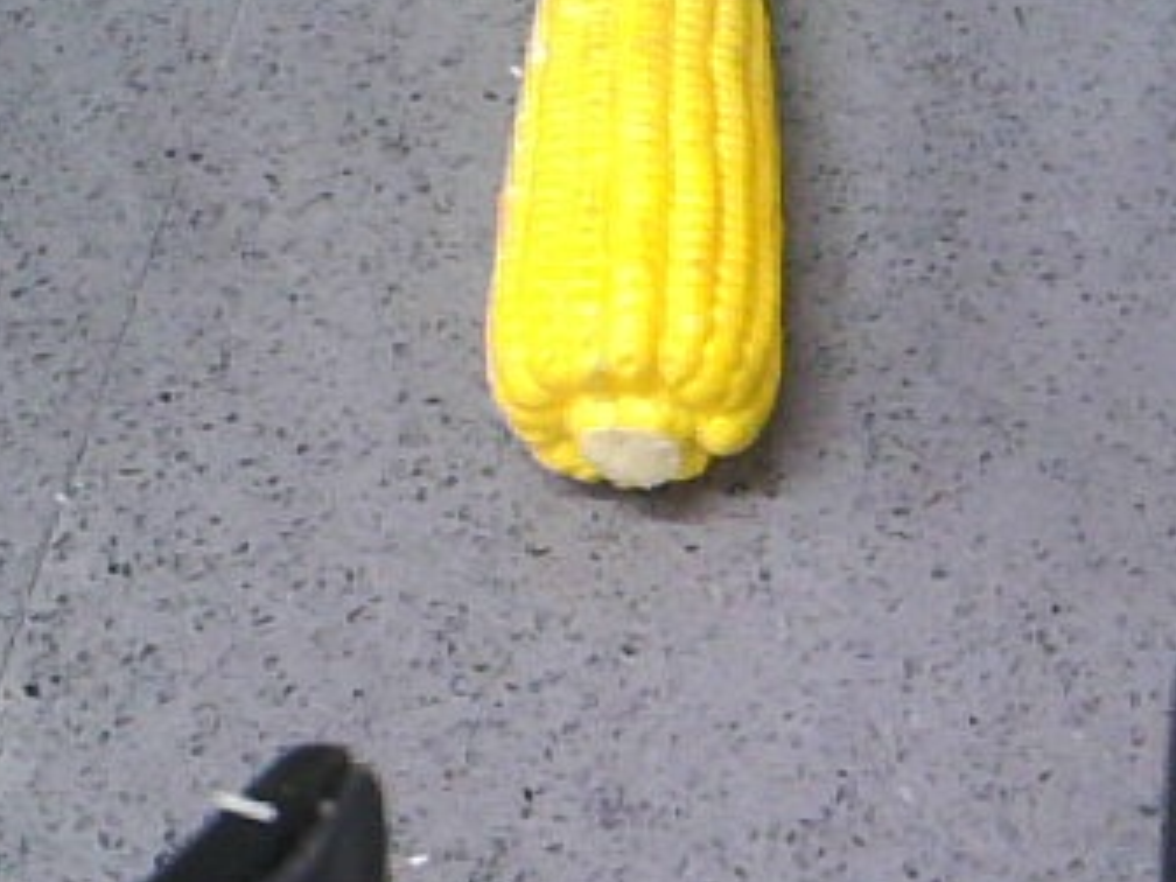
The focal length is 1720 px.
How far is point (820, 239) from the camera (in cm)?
34.9
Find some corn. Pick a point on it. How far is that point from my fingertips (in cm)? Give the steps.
Where the fingertips would meet: pixel (796, 859), depth ≈ 11.7 cm
Corn: pixel (635, 285), depth ≈ 28.0 cm
Ahead = object depth - fingertip depth = 28.0 - 11.7 = 16.3 cm
Right of the fingertips ≈ -2.2 cm
Down from the fingertips ≈ -4.8 cm
Total distance = √(ahead² + right² + down²) = √(16.3² + (-2.2)² + (-4.8)²) = 17.1 cm
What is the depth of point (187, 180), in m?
0.353
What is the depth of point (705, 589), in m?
0.297
